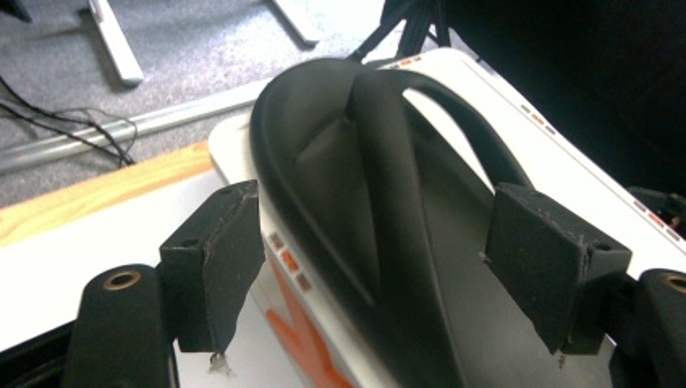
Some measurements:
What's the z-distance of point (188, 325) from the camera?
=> 6.9 cm
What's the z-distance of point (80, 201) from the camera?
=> 36.9 cm
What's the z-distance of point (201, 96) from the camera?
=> 131.7 cm
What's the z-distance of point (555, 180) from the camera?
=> 48.1 cm
